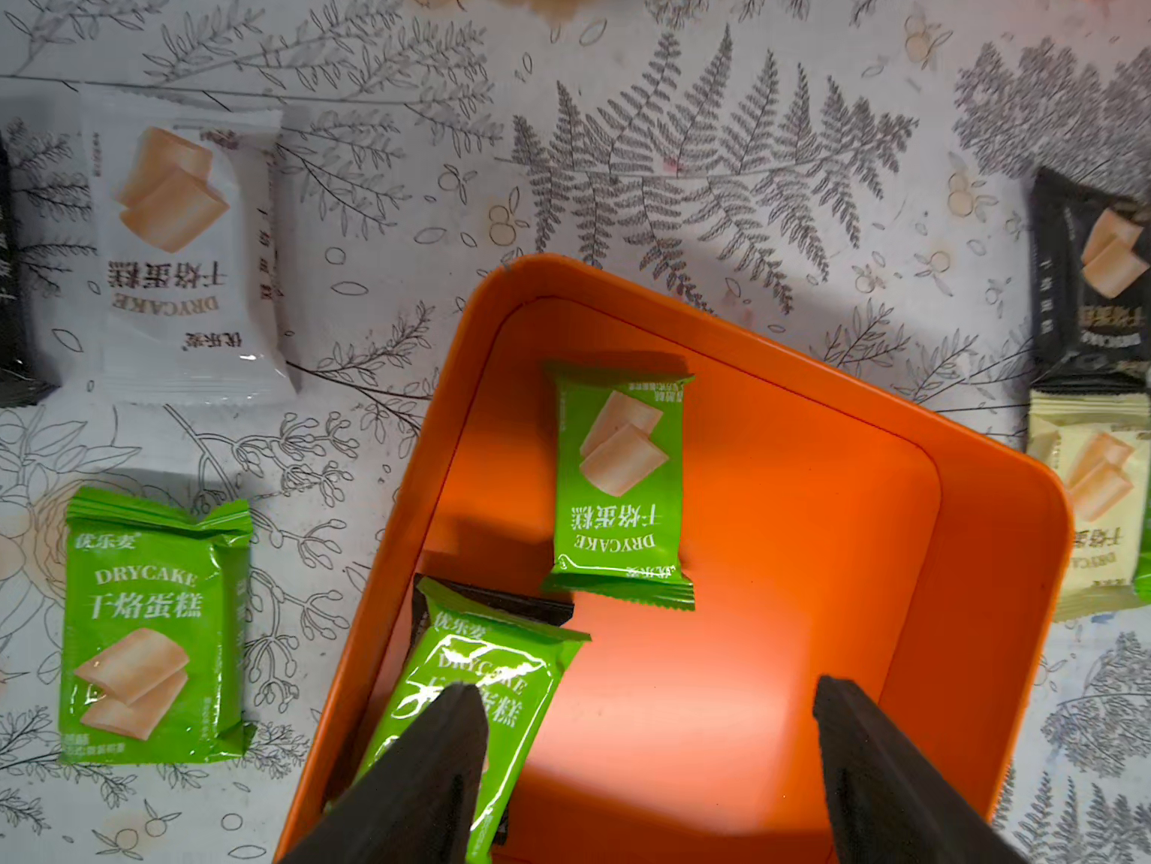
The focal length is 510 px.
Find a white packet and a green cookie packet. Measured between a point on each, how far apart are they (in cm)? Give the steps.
White packet: pixel (178, 161), depth: about 15.2 cm
Green cookie packet: pixel (619, 411), depth: about 16.9 cm
Difference in the image plane: about 14.9 cm
Depth difference = 16.9 - 15.2 = 1.7 cm
Straight-line distance = sqrt(difference in the image plane^2 + depth difference^2) = sqrt(14.9^2 + 1.7^2) = 15.0 cm
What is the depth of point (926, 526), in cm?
20.3
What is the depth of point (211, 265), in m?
0.155
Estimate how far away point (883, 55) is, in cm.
19.9
